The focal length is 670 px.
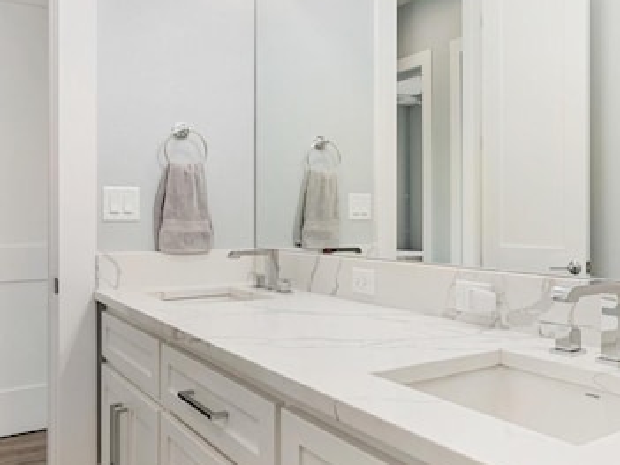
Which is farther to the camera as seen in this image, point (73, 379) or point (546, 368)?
point (73, 379)

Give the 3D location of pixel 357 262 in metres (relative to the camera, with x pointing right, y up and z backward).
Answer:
(0.14, -0.09, -1.93)

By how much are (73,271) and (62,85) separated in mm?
564

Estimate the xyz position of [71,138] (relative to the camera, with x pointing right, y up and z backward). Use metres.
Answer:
(-0.71, 0.29, -2.16)

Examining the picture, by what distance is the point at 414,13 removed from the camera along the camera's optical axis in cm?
176

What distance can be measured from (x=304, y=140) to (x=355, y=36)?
42cm

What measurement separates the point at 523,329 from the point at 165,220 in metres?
1.33

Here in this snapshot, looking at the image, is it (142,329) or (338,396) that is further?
(142,329)

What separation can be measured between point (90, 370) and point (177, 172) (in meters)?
0.67

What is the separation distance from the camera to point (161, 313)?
167 centimetres

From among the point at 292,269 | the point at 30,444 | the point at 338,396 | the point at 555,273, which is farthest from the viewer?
the point at 30,444

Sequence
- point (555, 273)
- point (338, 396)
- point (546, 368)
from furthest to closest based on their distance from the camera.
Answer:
point (555, 273)
point (546, 368)
point (338, 396)

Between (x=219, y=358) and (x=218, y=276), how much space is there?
1.14 metres

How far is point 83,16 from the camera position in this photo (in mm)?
2176

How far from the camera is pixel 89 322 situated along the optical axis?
2201 millimetres

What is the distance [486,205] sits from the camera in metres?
1.51

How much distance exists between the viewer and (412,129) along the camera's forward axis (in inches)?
70.6

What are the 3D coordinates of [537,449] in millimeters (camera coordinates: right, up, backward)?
(235, -225, -670)

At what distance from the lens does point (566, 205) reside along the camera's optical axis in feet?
4.31

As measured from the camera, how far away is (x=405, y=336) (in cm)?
134

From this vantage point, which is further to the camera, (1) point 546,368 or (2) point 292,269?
(2) point 292,269

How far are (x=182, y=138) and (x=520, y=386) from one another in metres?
1.56

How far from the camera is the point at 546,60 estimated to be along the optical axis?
136 centimetres
